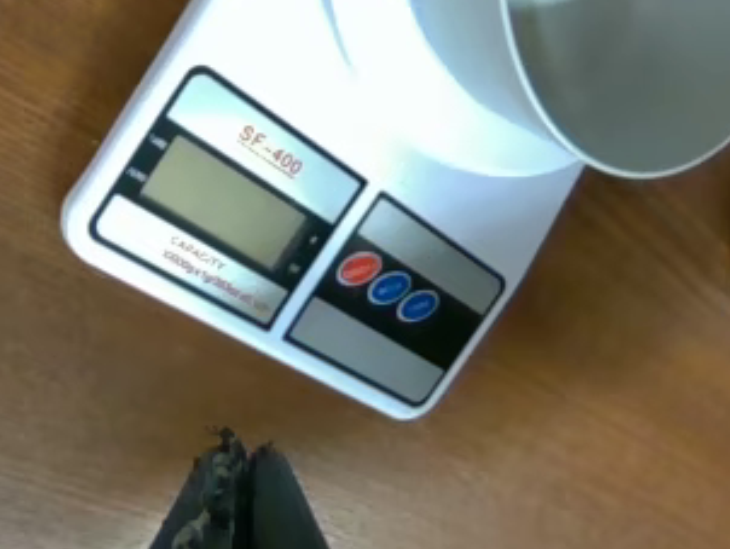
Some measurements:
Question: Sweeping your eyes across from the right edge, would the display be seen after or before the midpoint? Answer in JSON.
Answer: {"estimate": "after"}

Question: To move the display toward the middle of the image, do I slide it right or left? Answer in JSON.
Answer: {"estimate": "right"}

